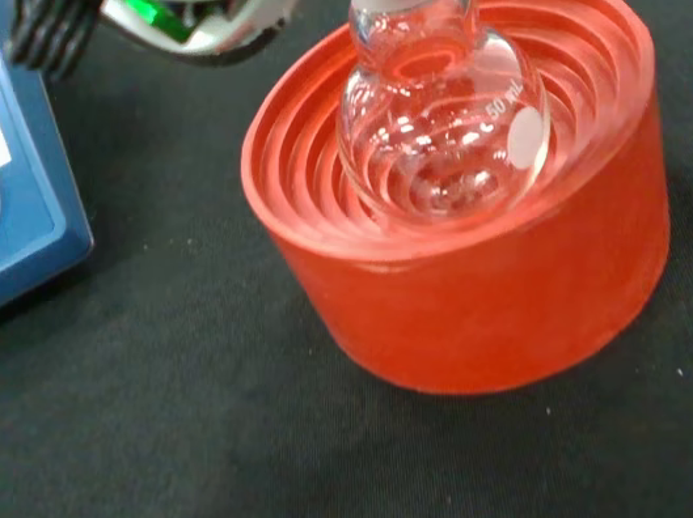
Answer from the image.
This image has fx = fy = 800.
[request] Checking: how far is the flask @ [440, 123] from my camera right now in cm?
[reply] Approximately 17.2 cm.
[request] The spot at pixel [77, 209] closer than the spot at pixel [338, 470]?
[reply] nope
[request] From the camera's point of view, is the spot at pixel [181, 321] or the spot at pixel [480, 153] farther away?
[reply] The spot at pixel [181, 321].
[request] So how far away from us is the spot at pixel [295, 80] in this picture in cm?
[reply] Estimated at 20.8 cm.
[request] depth from camera for the spot at pixel [174, 420]
Measure in cm.
[reply] That's 21.2 cm.
